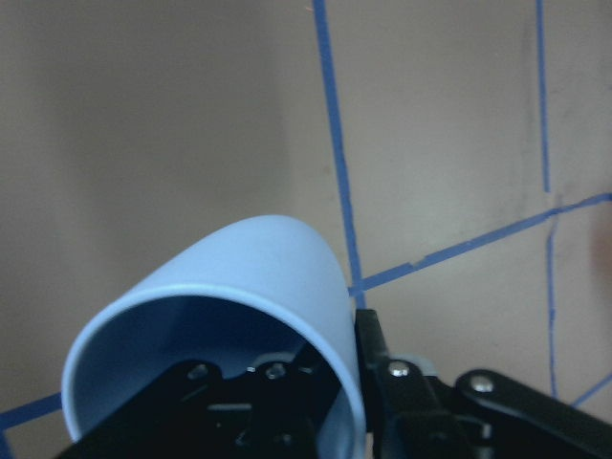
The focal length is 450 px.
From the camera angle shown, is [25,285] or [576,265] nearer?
[25,285]

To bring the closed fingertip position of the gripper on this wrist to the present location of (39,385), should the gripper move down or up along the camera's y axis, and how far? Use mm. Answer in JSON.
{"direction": "down", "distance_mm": 46}

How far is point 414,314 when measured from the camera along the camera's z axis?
37.4cm

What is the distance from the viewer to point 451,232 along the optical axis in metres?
0.385

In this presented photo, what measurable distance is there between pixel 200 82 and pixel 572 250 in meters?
0.429

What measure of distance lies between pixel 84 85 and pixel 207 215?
0.311ft

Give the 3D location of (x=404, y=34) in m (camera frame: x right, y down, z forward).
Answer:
(0.068, -0.143, 0.331)

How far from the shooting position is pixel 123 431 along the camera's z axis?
0.298 ft

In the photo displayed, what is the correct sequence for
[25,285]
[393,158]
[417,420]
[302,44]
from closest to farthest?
[417,420] < [25,285] < [302,44] < [393,158]

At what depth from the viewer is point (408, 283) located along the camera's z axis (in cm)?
36.6

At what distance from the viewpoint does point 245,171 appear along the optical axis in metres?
0.281

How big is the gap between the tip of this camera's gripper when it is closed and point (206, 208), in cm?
14.5

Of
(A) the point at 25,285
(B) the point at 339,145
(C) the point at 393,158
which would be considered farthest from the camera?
(C) the point at 393,158

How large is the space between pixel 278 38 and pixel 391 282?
198mm

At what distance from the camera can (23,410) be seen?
0.236m

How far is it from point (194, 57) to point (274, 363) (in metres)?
0.200

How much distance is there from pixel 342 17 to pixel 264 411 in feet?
0.909

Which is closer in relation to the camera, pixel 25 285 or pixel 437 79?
pixel 25 285

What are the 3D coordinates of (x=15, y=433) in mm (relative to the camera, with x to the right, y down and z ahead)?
(-158, 109, 235)

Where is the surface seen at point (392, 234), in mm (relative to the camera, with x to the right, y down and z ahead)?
(62, 5, 350)

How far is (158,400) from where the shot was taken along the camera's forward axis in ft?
0.331

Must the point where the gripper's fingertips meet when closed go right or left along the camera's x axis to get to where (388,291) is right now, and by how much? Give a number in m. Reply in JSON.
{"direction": "right", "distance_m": 0.048}

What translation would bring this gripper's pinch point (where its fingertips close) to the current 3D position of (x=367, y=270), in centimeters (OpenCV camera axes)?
(3.0, -0.7, 18.3)

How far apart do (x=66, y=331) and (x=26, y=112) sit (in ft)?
0.378

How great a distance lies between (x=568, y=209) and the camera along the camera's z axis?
473mm

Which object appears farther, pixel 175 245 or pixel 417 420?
pixel 175 245

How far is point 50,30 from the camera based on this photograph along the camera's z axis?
21.8 centimetres
